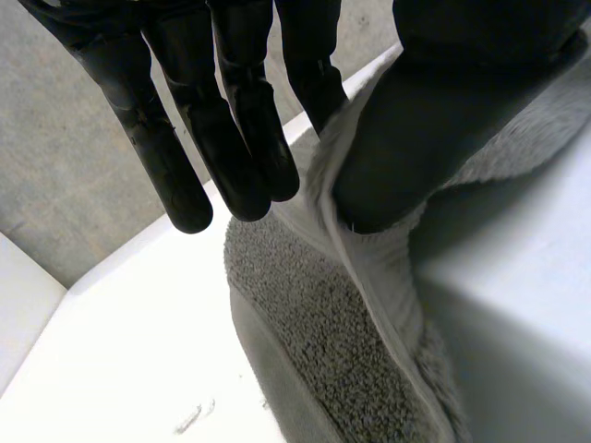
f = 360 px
the point at [42, 229] rearward offset from the point at [108, 292]:
115 mm
the point at [92, 221] z-depth:
667 mm
deeper of the point at [70, 334] and the point at [130, 149]:
The point at [130, 149]
farther from viewpoint the point at [149, 202] vs the point at [27, 295]:
The point at [149, 202]
